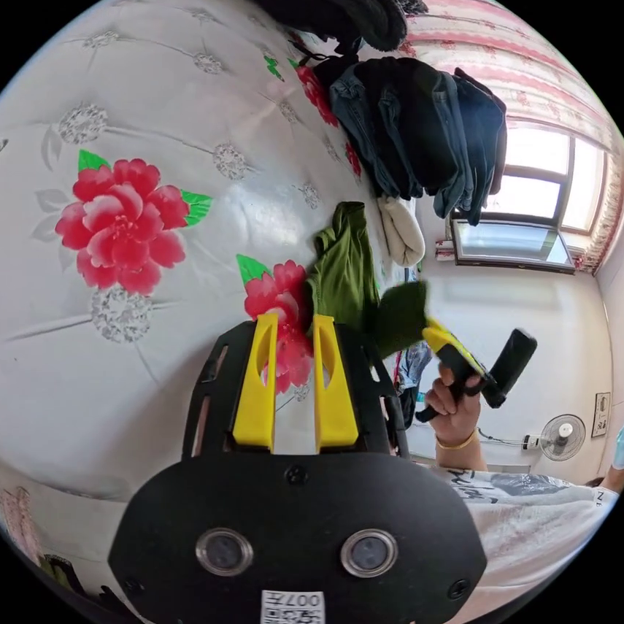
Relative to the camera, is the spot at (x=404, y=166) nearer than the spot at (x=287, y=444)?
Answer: nope
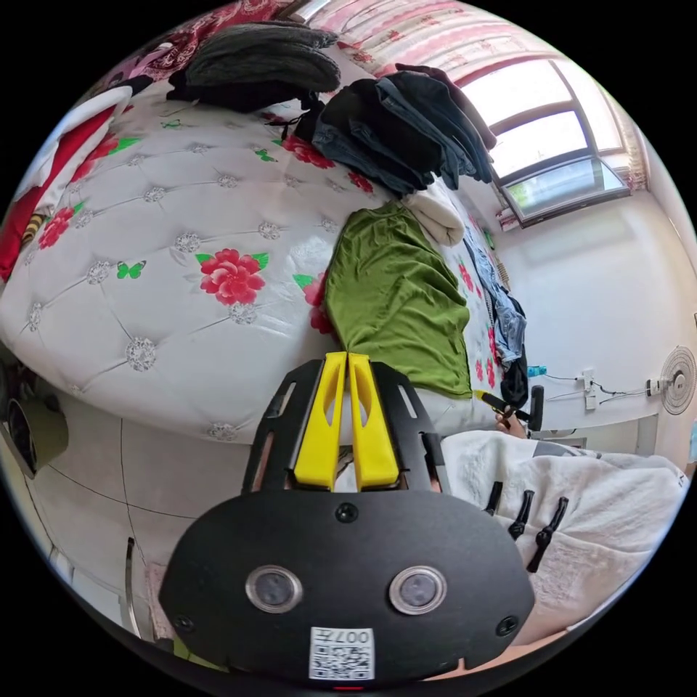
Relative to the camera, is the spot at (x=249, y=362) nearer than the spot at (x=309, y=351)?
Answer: yep
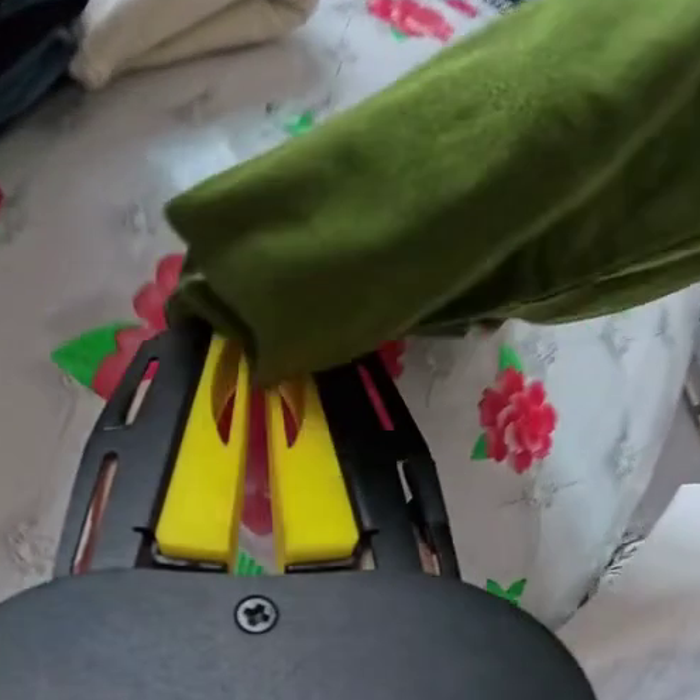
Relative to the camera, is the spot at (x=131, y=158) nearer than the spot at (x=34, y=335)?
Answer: nope
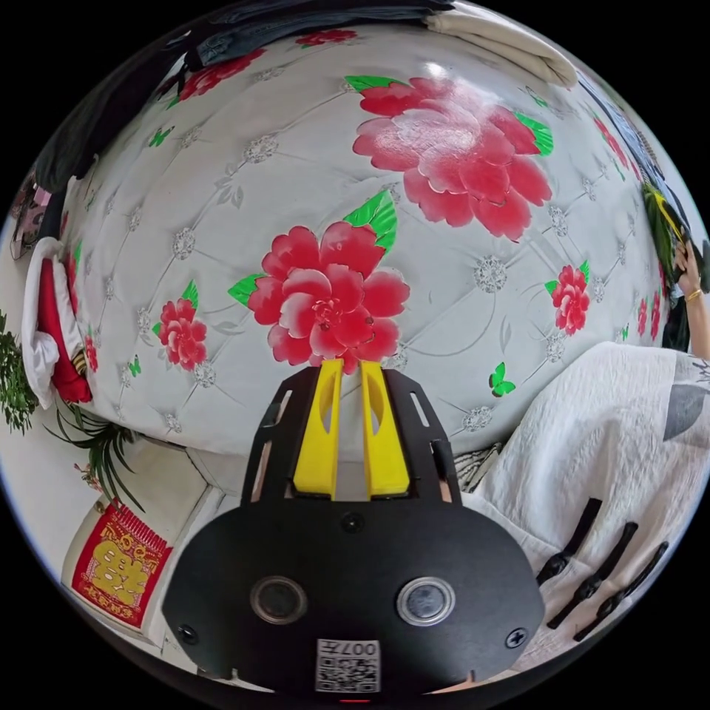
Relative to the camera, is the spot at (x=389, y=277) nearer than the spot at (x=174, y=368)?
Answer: yep
